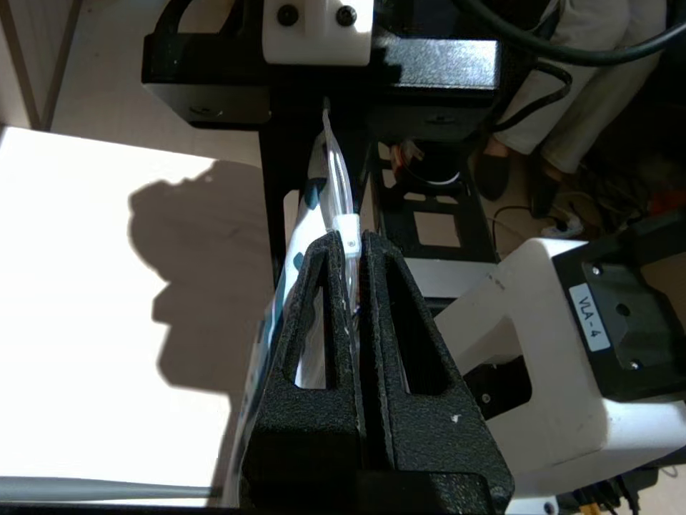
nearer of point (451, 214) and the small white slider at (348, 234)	The small white slider at (348, 234).
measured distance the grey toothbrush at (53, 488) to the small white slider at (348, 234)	21.6 cm.
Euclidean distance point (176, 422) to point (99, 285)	9.9 cm.
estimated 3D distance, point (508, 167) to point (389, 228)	132.5 cm.
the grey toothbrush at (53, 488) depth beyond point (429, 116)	6.6 cm.
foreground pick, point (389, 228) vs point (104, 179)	Point (104, 179).
